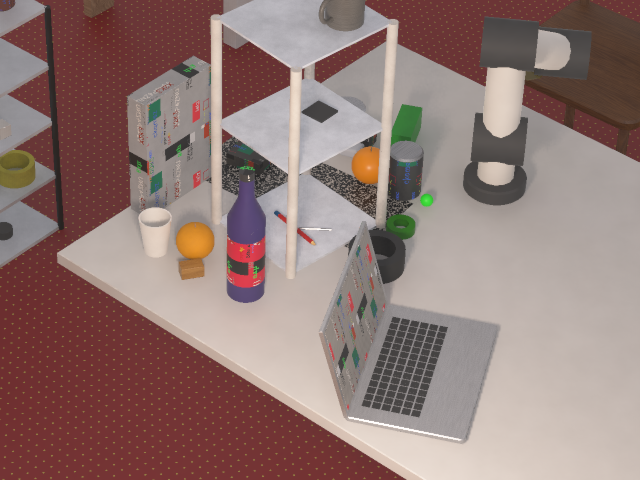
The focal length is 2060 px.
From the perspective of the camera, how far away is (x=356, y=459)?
4856mm

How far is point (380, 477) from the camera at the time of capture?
481.3 centimetres

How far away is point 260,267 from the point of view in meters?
4.059

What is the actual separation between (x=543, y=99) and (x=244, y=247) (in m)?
2.210

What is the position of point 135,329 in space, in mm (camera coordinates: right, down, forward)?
(-464, 225, 5189)

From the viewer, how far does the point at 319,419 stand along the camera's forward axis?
386.6 cm

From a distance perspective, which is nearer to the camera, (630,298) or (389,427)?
(389,427)

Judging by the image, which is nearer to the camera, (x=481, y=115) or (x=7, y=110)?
(x=481, y=115)

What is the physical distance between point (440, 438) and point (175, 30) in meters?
2.717

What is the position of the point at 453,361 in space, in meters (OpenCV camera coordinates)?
(0.257, 0.234, 3.966)

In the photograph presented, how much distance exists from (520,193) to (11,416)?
1391 millimetres

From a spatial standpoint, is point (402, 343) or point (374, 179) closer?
point (402, 343)

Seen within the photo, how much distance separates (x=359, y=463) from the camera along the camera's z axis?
4846 mm

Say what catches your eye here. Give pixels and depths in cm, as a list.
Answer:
- block [407, 124]: 449.2 cm
- box [170, 135]: 422.6 cm

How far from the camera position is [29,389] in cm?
500.7

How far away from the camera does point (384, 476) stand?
4816 mm

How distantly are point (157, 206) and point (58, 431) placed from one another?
84.4cm

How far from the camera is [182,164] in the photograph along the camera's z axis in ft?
14.128
